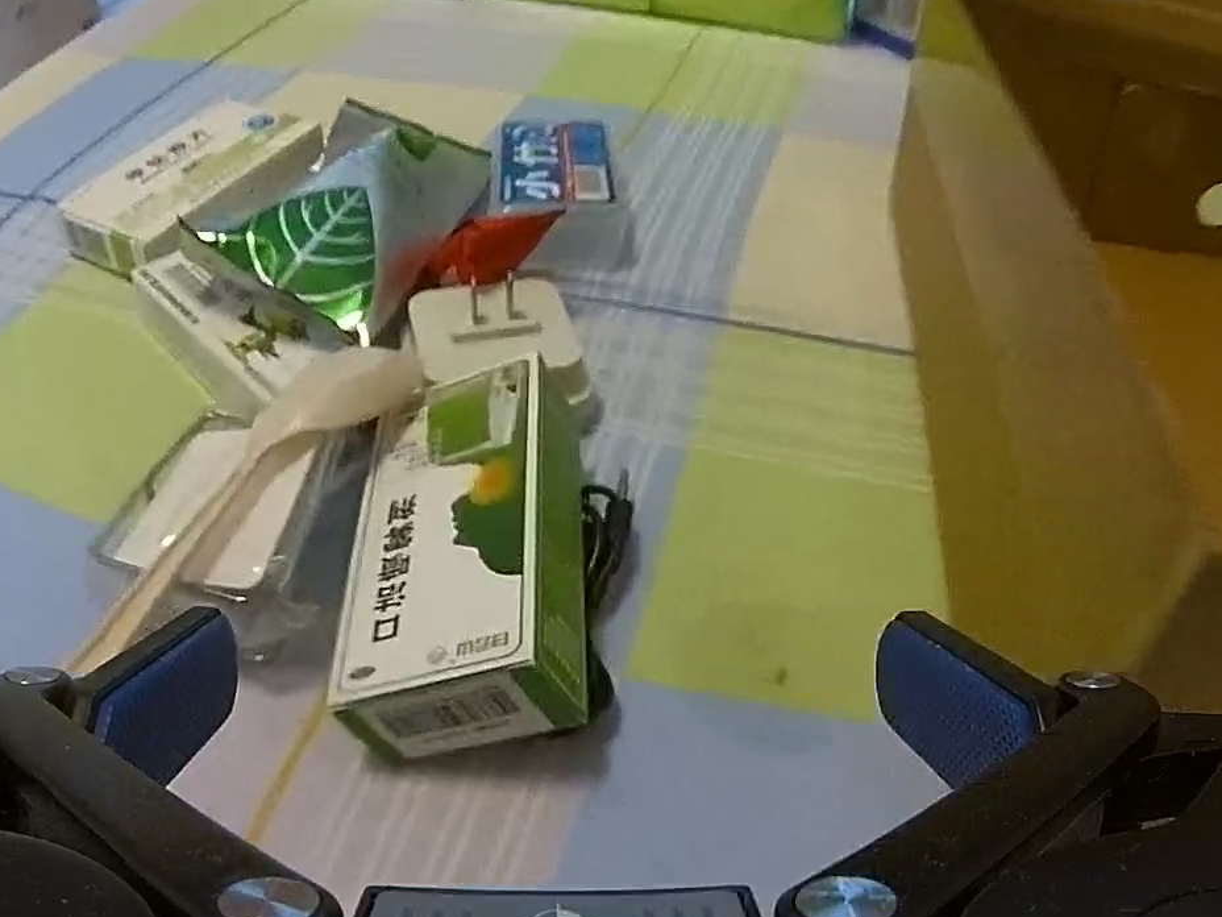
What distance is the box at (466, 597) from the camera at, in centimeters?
23.3 centimeters
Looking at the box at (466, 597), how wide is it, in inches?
2.4 inches
